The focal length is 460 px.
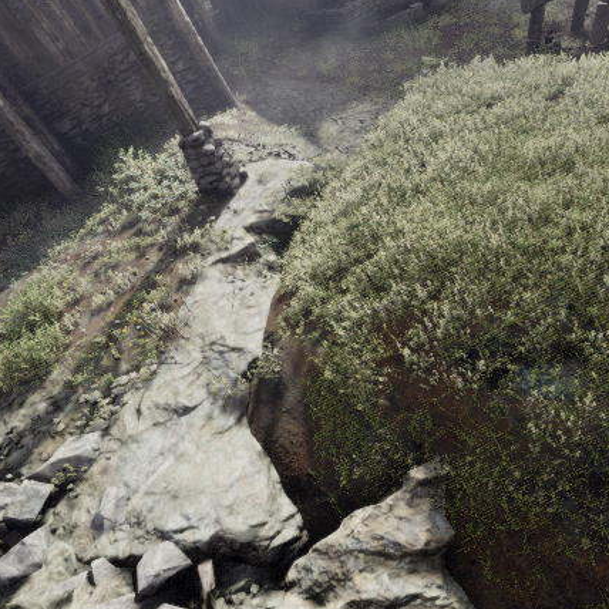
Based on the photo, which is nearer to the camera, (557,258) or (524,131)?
(557,258)

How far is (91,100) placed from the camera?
12707 mm

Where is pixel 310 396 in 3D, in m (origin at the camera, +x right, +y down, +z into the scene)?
(0.09, 1.01, 5.24)

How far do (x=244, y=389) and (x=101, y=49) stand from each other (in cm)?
1119

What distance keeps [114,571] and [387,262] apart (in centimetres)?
407

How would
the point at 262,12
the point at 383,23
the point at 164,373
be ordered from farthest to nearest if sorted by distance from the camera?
the point at 262,12 → the point at 383,23 → the point at 164,373

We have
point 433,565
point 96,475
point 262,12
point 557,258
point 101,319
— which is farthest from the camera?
point 262,12

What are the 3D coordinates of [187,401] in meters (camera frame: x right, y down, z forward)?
(-1.37, 1.13, 5.65)

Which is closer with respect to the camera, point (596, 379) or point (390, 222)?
point (596, 379)

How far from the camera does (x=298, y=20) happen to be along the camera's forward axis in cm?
2016

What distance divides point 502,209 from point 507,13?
16545 millimetres

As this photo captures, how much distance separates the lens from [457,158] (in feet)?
18.6

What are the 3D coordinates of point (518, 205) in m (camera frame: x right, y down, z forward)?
(2.38, -1.10, 4.81)

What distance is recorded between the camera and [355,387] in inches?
190

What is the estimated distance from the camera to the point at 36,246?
10.3 m

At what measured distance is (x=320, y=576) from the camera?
13.7ft

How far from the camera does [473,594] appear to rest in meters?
3.89

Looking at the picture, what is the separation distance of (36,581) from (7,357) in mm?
3392

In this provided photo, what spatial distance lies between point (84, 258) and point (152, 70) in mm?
3648

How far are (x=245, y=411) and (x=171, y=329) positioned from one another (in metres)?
1.79

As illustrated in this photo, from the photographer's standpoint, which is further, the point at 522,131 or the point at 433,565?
the point at 522,131

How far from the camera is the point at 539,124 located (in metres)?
5.55

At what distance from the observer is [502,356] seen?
165 inches
